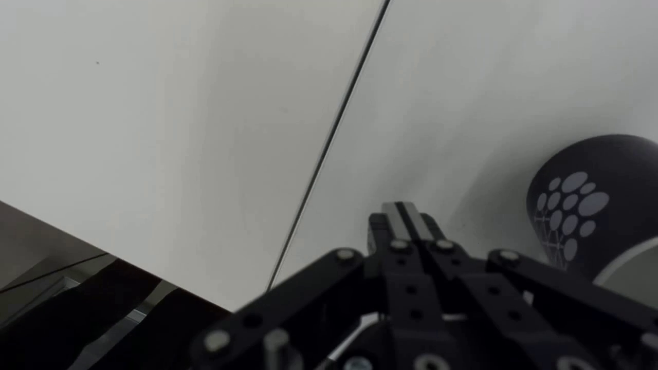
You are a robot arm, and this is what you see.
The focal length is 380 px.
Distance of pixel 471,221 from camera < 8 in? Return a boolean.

False

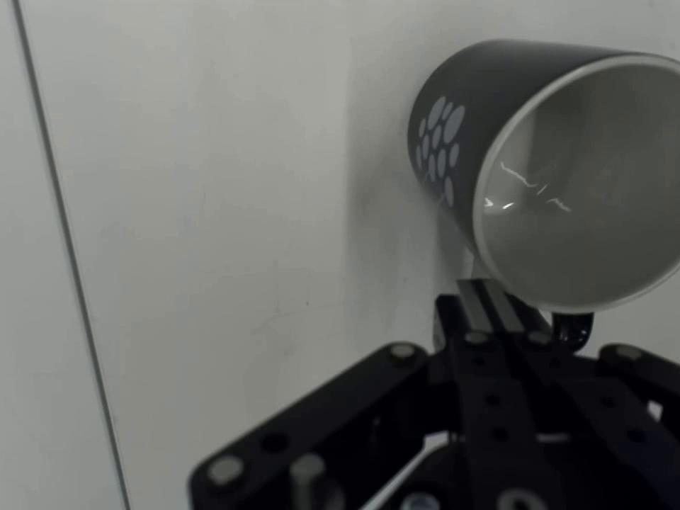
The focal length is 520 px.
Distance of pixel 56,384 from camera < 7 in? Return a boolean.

False

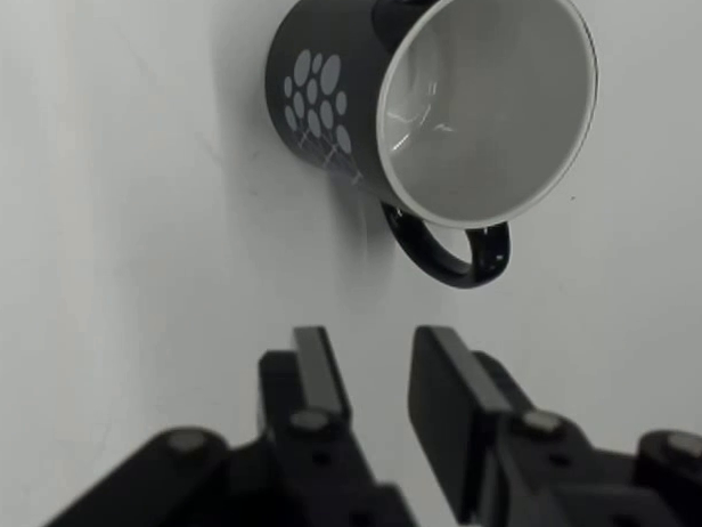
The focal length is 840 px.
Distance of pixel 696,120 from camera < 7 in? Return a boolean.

False

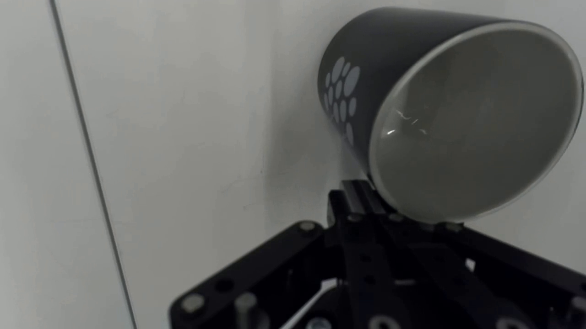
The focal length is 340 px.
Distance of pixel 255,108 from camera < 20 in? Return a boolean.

True

